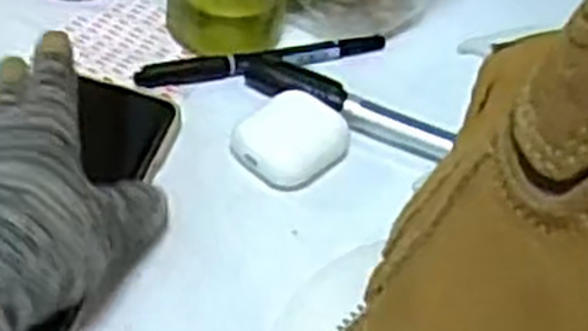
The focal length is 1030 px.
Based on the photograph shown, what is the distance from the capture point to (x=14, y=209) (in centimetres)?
35.4

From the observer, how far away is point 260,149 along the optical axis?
48.8 cm

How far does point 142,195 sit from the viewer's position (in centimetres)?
42.3

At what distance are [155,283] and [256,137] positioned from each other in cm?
9.5

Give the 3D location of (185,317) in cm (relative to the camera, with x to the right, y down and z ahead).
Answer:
(-4.6, 6.4, 42.7)

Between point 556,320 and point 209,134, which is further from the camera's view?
point 209,134

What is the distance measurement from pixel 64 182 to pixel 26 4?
213 mm

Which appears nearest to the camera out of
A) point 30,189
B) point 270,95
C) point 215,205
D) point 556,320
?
point 556,320

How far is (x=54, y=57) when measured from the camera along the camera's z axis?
1.525ft

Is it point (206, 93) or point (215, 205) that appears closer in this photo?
point (215, 205)

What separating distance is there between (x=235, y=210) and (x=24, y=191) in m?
0.12

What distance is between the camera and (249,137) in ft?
1.62

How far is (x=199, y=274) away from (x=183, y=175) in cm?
6.3

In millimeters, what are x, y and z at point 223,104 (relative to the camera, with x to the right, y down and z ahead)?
(-36, -31, 522)

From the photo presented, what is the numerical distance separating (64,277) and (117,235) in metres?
0.04

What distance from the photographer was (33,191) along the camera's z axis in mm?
368

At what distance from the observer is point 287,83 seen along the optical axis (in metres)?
0.53

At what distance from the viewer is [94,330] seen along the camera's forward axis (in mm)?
418

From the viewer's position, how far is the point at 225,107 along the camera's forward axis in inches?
20.49

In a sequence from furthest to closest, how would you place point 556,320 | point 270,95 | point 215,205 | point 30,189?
point 270,95 > point 215,205 > point 30,189 > point 556,320

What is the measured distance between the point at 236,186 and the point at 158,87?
84mm

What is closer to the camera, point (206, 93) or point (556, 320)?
point (556, 320)

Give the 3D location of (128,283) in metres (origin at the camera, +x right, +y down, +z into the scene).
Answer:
(-0.071, 0.051, 0.437)
